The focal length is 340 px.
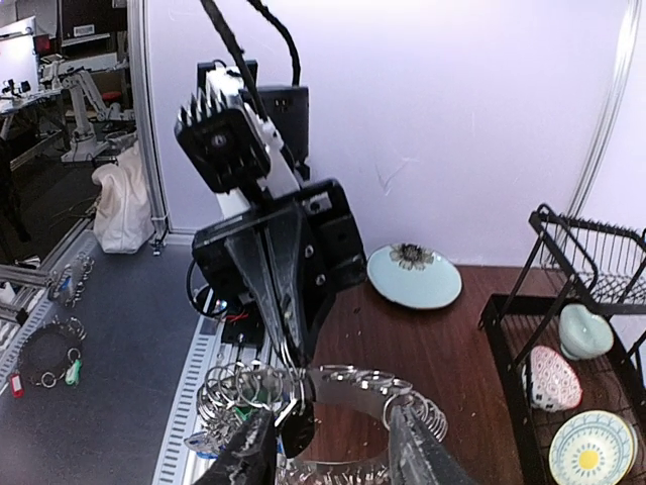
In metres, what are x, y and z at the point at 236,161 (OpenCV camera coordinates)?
(-0.046, -0.039, 0.165)

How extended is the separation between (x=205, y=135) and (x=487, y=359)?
0.57 meters

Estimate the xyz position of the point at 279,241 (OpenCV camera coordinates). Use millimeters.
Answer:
(-25, 1, 175)

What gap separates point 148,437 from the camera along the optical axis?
0.37 meters

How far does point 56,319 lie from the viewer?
49.3 cm

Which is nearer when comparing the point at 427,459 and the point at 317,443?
the point at 427,459

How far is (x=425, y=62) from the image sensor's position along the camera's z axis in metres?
0.57

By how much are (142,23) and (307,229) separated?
0.60m

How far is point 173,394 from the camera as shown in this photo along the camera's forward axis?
432 millimetres

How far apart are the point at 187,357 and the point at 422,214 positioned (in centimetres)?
56.3

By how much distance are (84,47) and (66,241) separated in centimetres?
461.2

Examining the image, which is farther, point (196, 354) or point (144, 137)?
point (144, 137)

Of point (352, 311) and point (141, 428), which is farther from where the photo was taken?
point (352, 311)

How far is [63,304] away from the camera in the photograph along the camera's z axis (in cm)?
52.9

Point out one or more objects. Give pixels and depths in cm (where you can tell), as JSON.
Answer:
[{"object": "keyring", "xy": [375, 389]}, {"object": "pale blue plate", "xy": [413, 275], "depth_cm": 69.1}]

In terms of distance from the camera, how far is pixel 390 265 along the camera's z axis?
0.71 m

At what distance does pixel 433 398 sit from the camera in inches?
18.35

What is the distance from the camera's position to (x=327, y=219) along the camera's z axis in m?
0.21
